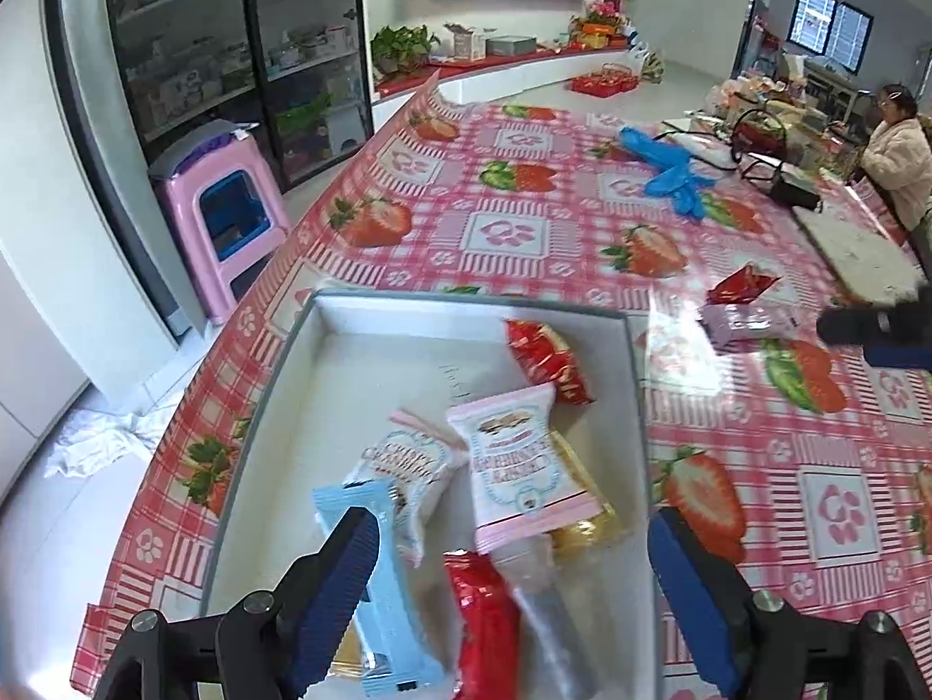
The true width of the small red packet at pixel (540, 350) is 1.1 inches.
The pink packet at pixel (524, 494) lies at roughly 7.5 inches from the camera.
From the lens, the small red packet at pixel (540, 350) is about 9.4 inches away.
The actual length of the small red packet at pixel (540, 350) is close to 2.2 inches.
